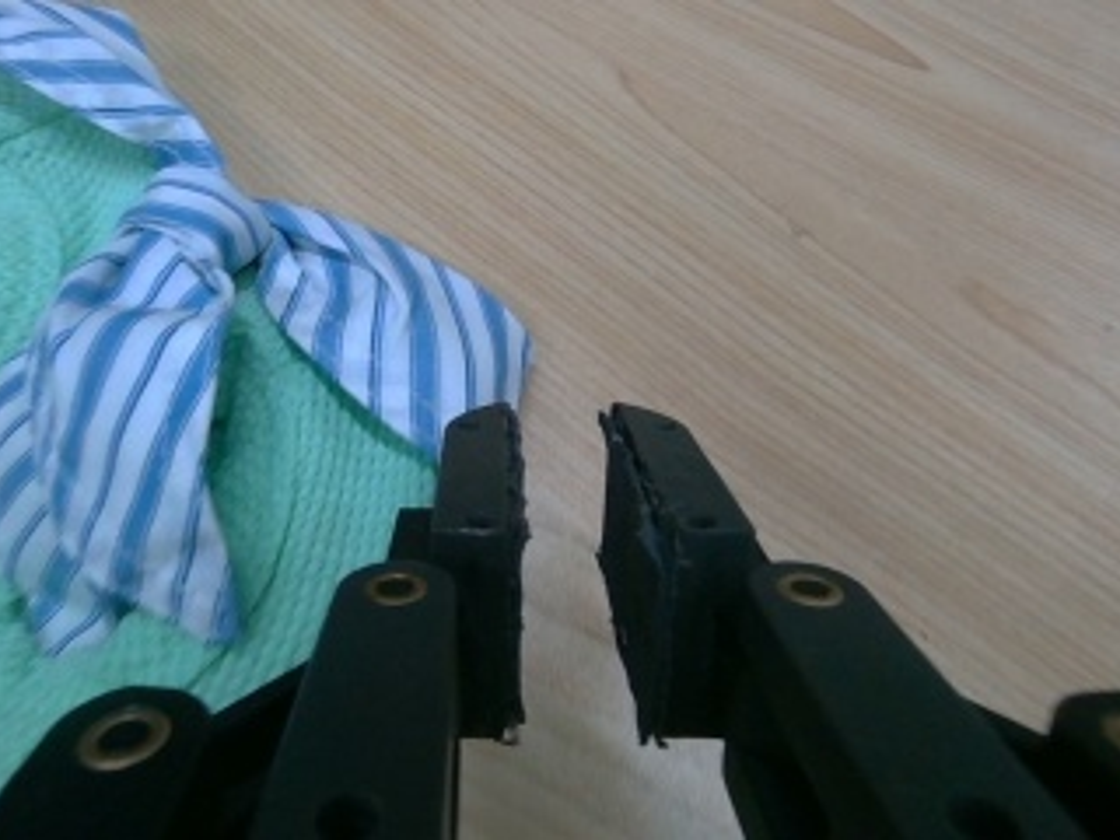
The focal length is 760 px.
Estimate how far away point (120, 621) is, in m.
0.115
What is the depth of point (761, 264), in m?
0.159
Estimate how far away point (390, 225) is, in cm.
16.1
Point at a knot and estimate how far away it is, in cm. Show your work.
Position in the image: (194, 208)
Edges: (148, 186), (266, 246)
Size in pixels = sqrt((266 - 148)^2 + (246 - 186)^2) = 132 px
True size: about 2.0 cm
Depth = focal length * true size / size in pixels = 760 * 2.0 / 132 = 11.5 cm
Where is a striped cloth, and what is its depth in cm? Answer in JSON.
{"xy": [92, 505], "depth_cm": 11.0}
